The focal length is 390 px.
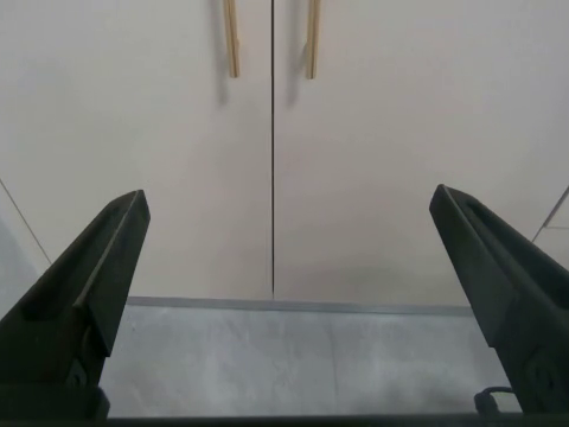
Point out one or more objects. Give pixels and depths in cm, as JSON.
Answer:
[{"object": "cabinet doors", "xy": [383, 178], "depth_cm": 53.3}]

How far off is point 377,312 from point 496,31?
57.6 centimetres

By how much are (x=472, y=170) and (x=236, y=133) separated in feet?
1.033

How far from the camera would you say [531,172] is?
0.530m

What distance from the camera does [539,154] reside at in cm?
51.2

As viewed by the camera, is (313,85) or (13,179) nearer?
(313,85)

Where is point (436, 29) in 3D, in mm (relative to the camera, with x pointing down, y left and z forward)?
(-188, -155, 403)

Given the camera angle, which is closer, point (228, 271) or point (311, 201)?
point (311, 201)

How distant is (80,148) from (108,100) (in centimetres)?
8.9

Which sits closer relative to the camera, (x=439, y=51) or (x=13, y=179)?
(x=439, y=51)

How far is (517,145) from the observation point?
0.501 metres

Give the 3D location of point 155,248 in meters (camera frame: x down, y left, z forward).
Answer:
(0.057, 0.210, 0.617)

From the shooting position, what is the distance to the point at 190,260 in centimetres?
63.7

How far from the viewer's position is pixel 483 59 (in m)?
0.426

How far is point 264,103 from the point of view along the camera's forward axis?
0.456 m

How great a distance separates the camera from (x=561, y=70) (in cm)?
43.6

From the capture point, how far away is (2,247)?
0.571 m

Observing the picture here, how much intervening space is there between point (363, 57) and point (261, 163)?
0.585 feet
